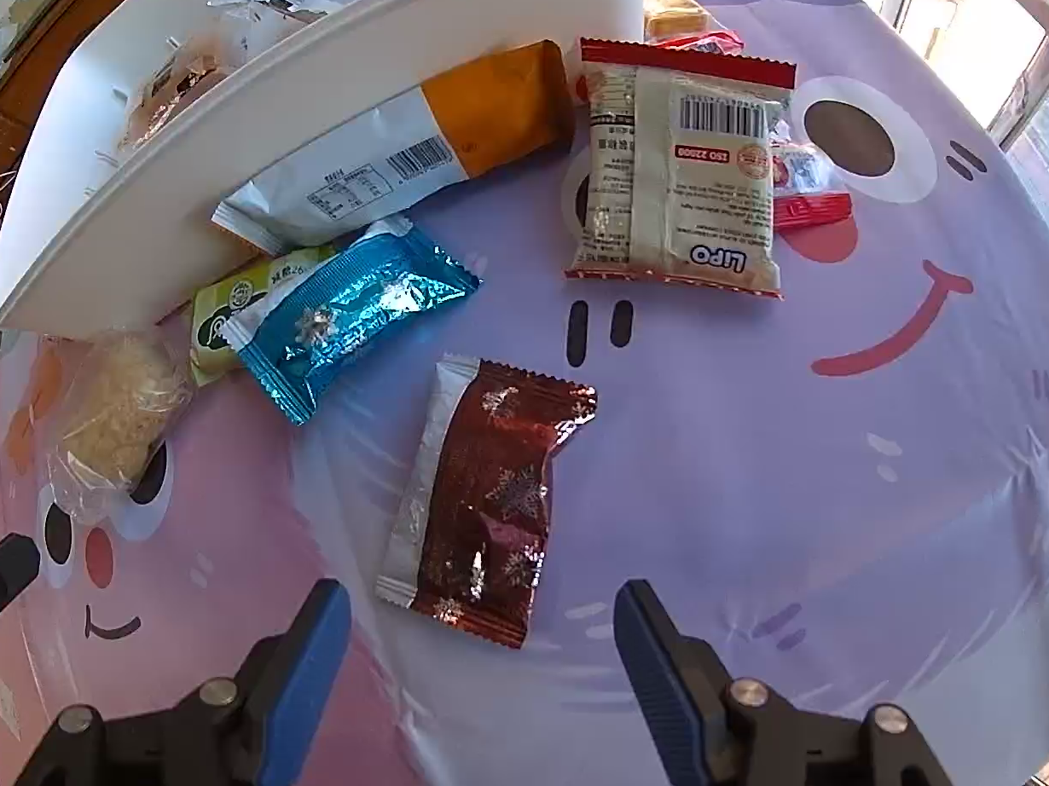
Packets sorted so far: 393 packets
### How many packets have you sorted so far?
I have sorted 393 packets so far.

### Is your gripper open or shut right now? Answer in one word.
Open

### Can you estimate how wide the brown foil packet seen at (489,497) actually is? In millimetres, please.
44 millimeters

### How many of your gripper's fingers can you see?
I can see two gripper fingers.

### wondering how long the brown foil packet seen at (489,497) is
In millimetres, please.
81 millimeters

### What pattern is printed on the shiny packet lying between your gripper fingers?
It has a pattern of snowflakes on it.

